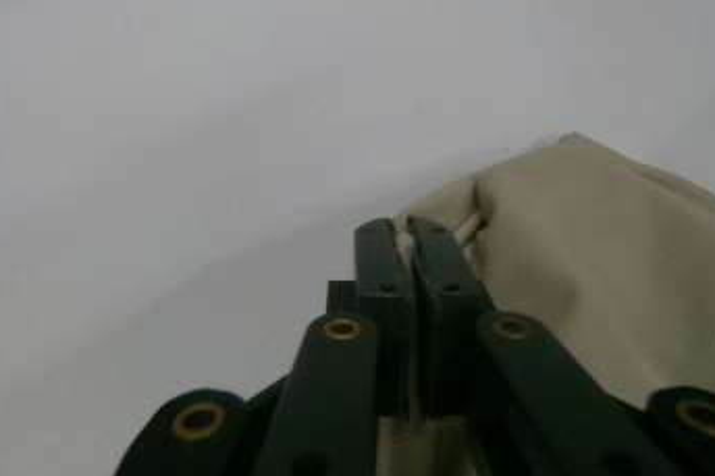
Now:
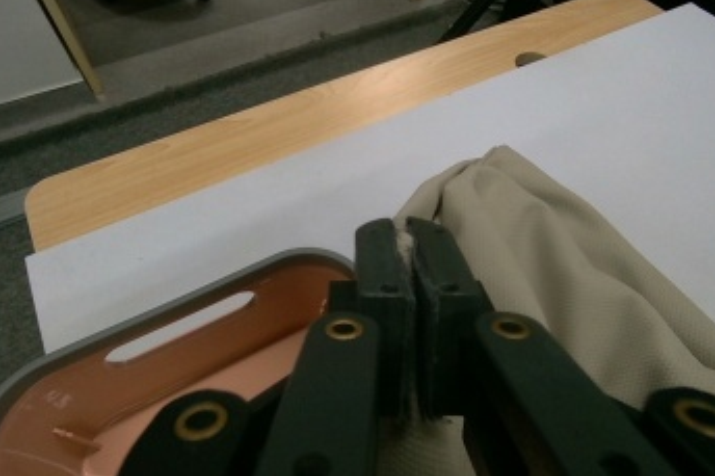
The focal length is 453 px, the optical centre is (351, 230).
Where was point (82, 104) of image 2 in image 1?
out of view
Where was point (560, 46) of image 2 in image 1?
out of view
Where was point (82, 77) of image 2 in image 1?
out of view
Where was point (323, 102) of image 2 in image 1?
out of view
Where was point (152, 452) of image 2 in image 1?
on the gripper
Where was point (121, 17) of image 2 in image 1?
out of view
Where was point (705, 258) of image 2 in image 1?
[564, 126]
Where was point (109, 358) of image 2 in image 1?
out of view
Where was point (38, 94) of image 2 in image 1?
out of view
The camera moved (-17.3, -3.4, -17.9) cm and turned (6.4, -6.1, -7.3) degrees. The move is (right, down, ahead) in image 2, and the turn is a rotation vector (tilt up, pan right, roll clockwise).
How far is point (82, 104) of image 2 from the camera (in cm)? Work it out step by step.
In image 1: out of view, so can't triangulate
Estimated depth ≈ 126.7 cm
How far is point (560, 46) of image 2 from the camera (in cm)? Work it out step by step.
In image 1: out of view, so can't triangulate
Estimated depth ≈ 55.4 cm
